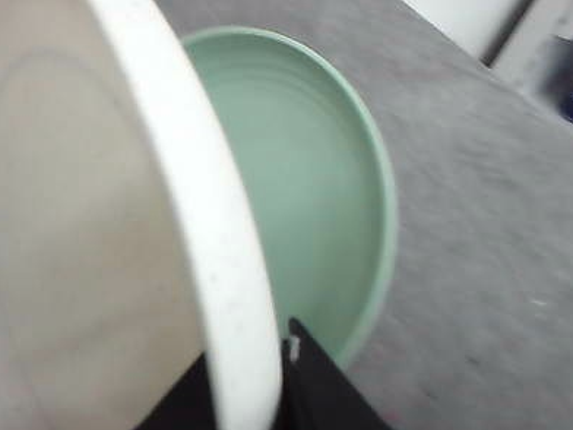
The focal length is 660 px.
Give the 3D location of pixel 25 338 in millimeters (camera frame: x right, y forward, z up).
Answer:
(-82, 208, -39)

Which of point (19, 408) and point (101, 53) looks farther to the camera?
point (19, 408)

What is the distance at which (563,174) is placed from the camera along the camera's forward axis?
0.714 m

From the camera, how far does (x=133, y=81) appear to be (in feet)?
0.276

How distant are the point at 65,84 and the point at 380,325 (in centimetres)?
35.7

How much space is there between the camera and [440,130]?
69.4 centimetres

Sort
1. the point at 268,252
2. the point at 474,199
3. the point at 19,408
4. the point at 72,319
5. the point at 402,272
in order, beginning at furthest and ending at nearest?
the point at 474,199, the point at 402,272, the point at 268,252, the point at 19,408, the point at 72,319

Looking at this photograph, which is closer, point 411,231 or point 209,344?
point 209,344

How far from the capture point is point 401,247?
0.542 m

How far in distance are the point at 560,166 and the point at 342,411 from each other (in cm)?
69.7

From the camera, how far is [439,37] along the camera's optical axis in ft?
2.813

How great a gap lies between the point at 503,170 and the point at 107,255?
0.582m

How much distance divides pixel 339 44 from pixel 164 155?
27.46 inches

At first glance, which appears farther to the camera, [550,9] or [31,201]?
[550,9]

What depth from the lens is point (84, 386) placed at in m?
0.183

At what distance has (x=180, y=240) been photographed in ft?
0.278

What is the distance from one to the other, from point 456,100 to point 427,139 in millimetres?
108

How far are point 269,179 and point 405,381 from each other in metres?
0.183

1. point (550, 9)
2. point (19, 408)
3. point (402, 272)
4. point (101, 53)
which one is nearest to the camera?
point (101, 53)

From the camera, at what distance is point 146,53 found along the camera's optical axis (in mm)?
88

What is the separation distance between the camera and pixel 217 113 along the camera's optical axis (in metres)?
0.371

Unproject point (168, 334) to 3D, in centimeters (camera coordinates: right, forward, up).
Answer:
(-2.6, 14.9, -2.7)

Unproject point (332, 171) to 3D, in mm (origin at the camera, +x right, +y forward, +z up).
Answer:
(23, 335, 22)
